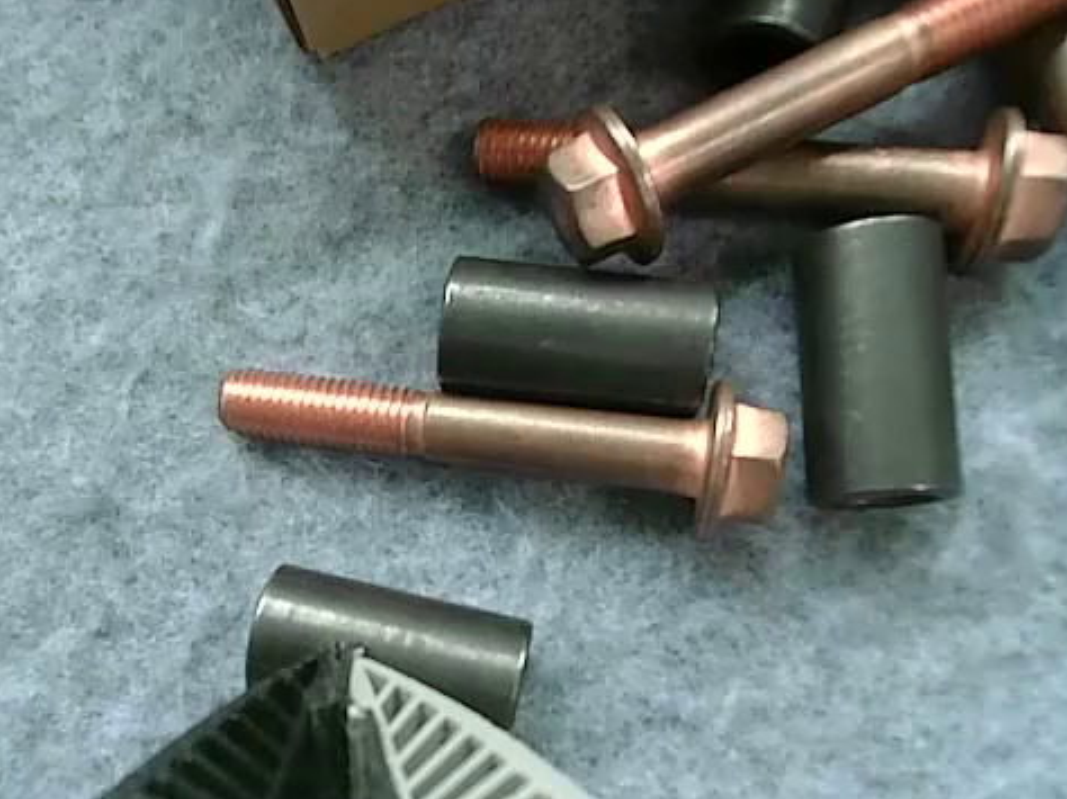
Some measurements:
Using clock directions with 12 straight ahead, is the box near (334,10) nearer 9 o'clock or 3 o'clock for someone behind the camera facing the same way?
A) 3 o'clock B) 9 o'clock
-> B
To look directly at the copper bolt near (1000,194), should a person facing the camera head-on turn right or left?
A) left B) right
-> A
